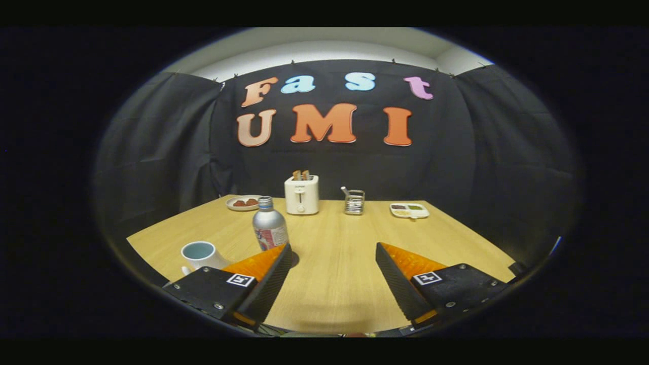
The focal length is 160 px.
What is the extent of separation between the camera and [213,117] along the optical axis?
3.020ft

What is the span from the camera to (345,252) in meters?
0.40

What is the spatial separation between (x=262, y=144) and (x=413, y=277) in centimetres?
104.6

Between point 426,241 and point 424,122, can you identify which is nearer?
point 426,241

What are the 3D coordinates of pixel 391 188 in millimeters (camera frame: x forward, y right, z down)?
(879, 350, 21)

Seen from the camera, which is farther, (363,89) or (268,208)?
(363,89)

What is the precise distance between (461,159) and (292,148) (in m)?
1.05

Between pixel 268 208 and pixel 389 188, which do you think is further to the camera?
pixel 389 188

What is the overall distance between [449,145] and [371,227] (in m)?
0.75

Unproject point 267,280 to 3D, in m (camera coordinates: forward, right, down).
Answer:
(0.080, -0.038, 0.069)

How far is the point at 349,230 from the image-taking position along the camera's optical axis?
0.54 meters

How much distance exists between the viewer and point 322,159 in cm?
90.5

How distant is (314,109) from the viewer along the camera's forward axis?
852mm

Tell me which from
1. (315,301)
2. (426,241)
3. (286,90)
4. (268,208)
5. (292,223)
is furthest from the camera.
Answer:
(286,90)

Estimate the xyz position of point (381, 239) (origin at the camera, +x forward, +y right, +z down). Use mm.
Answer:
(463, 162, 194)

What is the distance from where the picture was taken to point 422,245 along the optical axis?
1.305ft

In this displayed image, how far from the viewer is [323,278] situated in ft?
0.95

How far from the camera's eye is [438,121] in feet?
2.46

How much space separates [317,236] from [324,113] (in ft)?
2.44

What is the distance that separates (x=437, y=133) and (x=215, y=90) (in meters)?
1.66

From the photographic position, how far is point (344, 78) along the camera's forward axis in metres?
0.78

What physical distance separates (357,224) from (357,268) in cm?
27.5

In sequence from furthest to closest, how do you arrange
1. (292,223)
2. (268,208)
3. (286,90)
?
1. (286,90)
2. (292,223)
3. (268,208)
